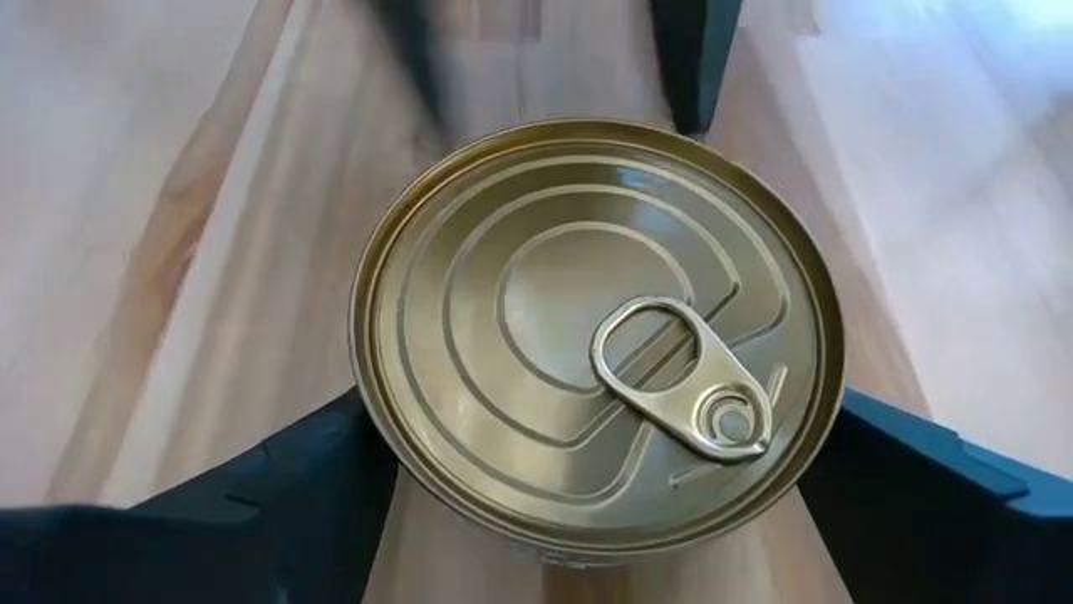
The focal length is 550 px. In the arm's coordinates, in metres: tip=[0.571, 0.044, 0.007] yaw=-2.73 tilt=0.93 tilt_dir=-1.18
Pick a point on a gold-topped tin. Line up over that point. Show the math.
Gold-topped tin: pixel (597, 336)
Spot straight below the gripper: (596, 395)
Error right in the picture: about -0.003 m
Error up in the picture: about -0.002 m
Picture right, in the arm's axes = (cos(yaw), sin(yaw)) = (cos(-2.73), sin(-2.73)) = (-0.916, -0.400)
Picture up, in the arm's axes = (-sin(yaw), cos(yaw)) = (0.400, -0.916)
Move = error right * picture right + error up * picture up = -0.003 * (-0.916, -0.400) + (-0.002) * (0.400, -0.916) = (0.002, 0.003) m
Goal = tip + move = (0.571, 0.044) + (0.002, 0.003) = (0.573, 0.047) m
Distance to move = sqrt(0.002^2 + 0.003^2) = 0.004 m
Already lined up (within 0.02 m)? 0.004 < 0.02, so yes
